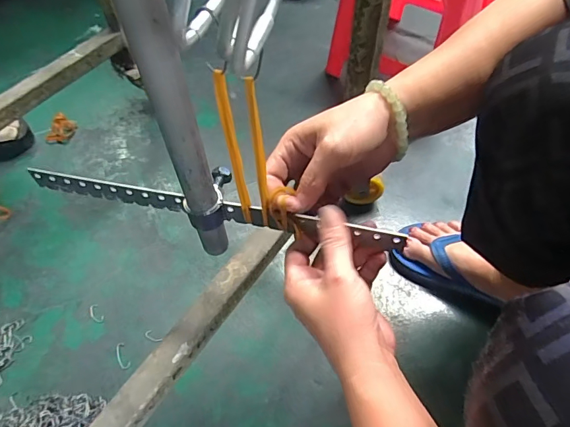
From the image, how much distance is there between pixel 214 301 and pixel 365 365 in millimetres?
200

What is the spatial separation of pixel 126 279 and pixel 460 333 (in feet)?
1.579

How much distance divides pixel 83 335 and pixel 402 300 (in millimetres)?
447

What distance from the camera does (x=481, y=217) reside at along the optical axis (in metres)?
0.404

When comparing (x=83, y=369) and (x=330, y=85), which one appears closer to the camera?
(x=83, y=369)

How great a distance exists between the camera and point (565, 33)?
0.857ft

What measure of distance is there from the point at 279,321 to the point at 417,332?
190 millimetres

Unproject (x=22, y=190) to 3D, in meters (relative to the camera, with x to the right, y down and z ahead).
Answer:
(-0.457, -0.040, 0.730)

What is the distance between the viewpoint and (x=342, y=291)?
0.936ft

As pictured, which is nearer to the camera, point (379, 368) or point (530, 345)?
point (530, 345)

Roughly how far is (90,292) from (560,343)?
59.9 cm

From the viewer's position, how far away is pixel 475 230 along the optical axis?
439mm

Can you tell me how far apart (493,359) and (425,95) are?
0.656 feet

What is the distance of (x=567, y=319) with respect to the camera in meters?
0.167

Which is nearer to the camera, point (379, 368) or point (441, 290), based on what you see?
point (379, 368)

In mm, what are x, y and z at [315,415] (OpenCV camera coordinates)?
(38, 248, 513)

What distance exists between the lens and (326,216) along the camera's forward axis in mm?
314

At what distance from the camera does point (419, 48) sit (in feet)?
3.275

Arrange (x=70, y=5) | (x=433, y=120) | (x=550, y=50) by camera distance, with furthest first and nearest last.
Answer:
1. (x=70, y=5)
2. (x=433, y=120)
3. (x=550, y=50)

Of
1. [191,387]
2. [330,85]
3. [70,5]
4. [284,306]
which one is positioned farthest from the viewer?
[70,5]

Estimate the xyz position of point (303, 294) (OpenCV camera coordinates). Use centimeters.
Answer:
(1.4, 5.9, 30.4)

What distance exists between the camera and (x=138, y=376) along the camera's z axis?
38.3cm

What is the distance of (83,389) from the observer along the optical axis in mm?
532
